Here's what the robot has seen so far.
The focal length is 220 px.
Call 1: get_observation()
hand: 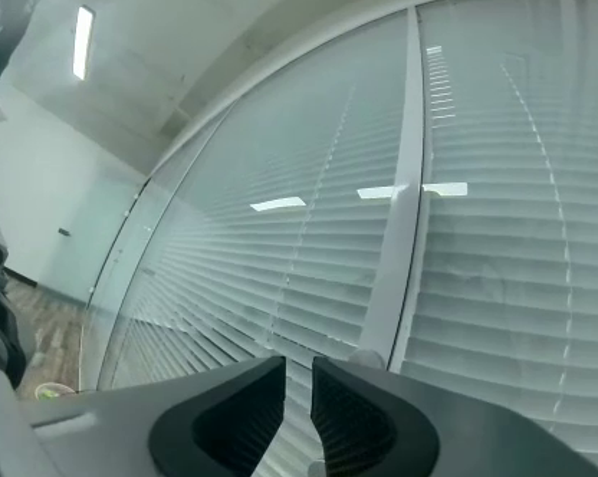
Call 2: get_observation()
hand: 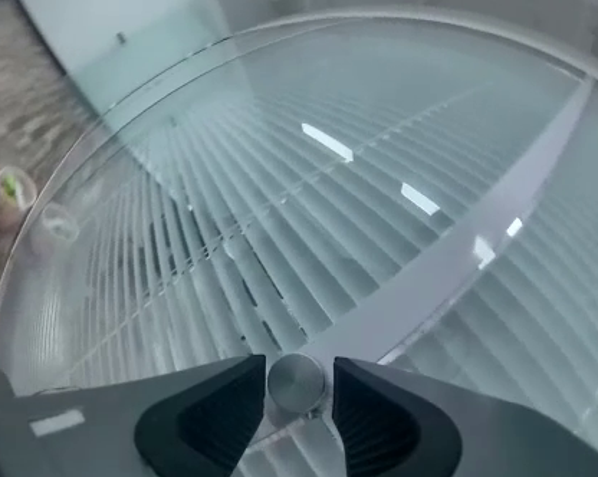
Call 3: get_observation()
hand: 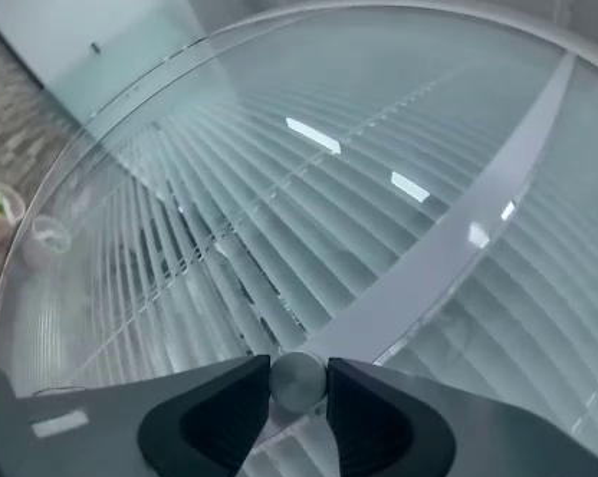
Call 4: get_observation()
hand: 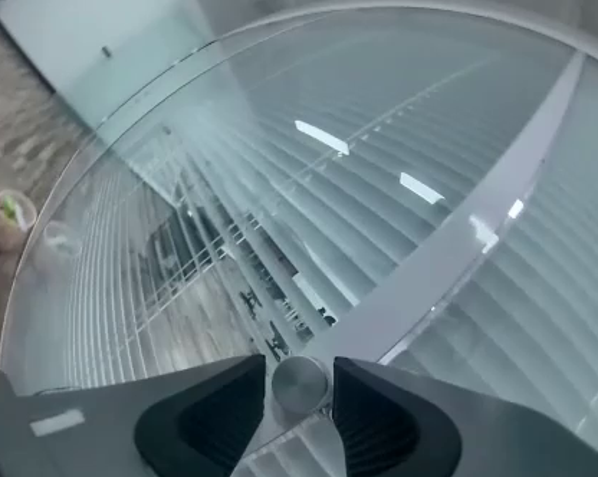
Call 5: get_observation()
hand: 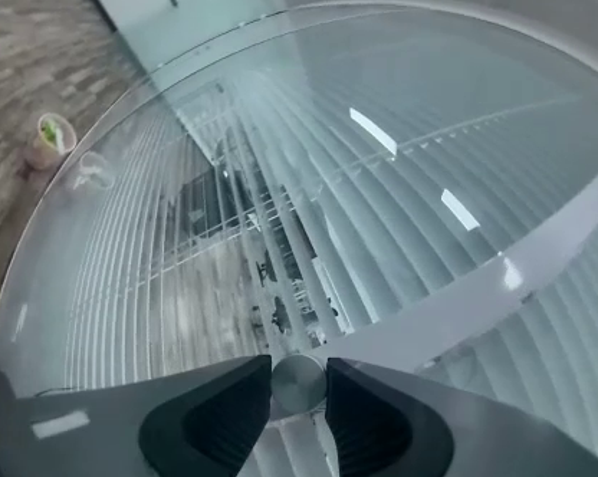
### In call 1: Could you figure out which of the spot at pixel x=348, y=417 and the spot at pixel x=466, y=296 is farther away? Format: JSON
{"estimate": "spot at pixel x=466, y=296"}

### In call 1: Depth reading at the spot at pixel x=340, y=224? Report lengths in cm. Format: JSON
{"estimate_cm": 30.4}

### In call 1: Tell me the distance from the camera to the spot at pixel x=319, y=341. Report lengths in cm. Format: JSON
{"estimate_cm": 23.7}

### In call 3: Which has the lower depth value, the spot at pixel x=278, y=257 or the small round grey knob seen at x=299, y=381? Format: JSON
{"estimate": "small round grey knob seen at x=299, y=381"}

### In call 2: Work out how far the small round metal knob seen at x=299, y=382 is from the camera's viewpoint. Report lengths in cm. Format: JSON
{"estimate_cm": 8.7}

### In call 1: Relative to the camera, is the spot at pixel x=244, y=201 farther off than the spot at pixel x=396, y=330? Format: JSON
{"estimate": true}

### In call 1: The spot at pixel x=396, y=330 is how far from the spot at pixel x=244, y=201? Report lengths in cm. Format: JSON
{"estimate_cm": 44.0}

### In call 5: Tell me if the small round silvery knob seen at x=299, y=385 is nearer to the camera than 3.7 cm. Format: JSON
{"estimate": false}

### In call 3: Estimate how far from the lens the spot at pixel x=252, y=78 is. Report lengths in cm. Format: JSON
{"estimate_cm": 42.9}

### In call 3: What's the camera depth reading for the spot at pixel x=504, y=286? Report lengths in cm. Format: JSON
{"estimate_cm": 9.8}

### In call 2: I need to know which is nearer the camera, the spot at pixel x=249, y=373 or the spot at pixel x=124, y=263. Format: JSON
{"estimate": "spot at pixel x=249, y=373"}

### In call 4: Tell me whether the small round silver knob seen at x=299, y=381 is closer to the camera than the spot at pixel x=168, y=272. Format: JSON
{"estimate": true}

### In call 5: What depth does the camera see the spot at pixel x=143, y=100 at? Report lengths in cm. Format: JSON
{"estimate_cm": 73.3}

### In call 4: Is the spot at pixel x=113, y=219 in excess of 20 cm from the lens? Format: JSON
{"estimate": true}

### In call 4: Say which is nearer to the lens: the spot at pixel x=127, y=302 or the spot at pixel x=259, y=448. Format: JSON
{"estimate": "spot at pixel x=259, y=448"}

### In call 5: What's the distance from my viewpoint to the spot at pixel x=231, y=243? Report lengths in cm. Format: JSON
{"estimate_cm": 21.1}

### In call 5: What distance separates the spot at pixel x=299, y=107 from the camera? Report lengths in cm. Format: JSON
{"estimate_cm": 31.8}

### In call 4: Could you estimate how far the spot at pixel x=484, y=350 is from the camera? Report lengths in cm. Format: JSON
{"estimate_cm": 8.7}

